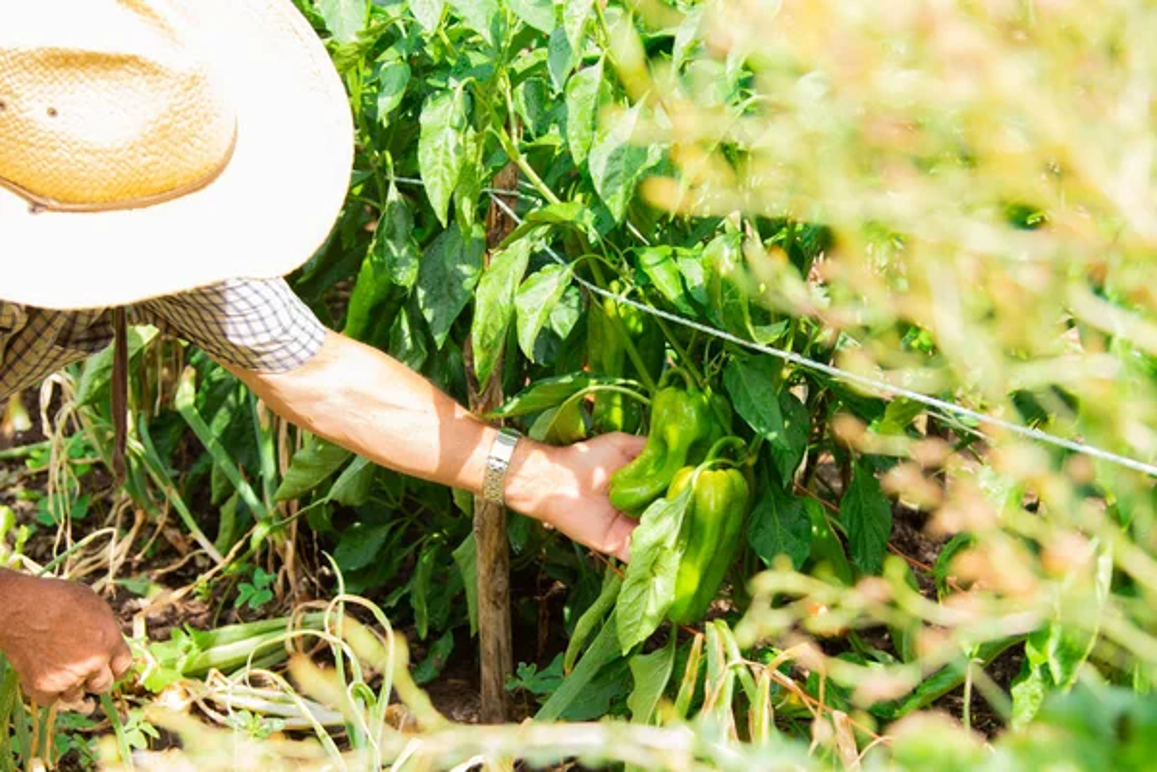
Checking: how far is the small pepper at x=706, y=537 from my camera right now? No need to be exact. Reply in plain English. The distance between the camera and the small pepper at x=706, y=537 comes out to 2.1 m.
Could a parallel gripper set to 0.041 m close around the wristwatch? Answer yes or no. Yes.
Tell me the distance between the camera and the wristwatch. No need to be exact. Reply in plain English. The wristwatch is at a depth of 2.2 m.
